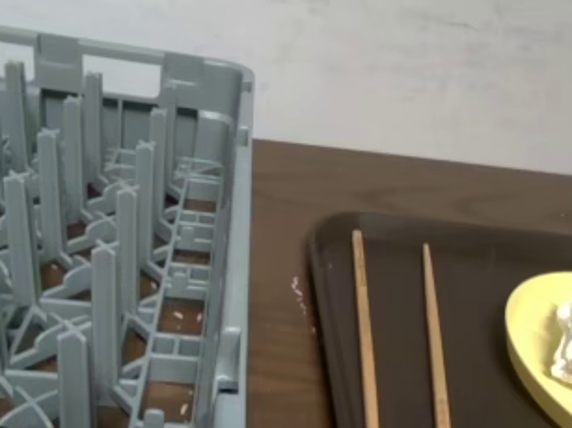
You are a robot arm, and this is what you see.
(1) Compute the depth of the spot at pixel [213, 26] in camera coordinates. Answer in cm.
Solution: 55.7 cm
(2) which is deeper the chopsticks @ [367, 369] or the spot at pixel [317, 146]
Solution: the spot at pixel [317, 146]
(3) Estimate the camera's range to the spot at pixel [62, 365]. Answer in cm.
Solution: 21.0 cm
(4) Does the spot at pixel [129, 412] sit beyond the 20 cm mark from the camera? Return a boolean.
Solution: true
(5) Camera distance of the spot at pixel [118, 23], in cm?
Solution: 55.0 cm
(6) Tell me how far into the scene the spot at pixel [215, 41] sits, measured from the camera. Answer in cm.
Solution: 56.4 cm
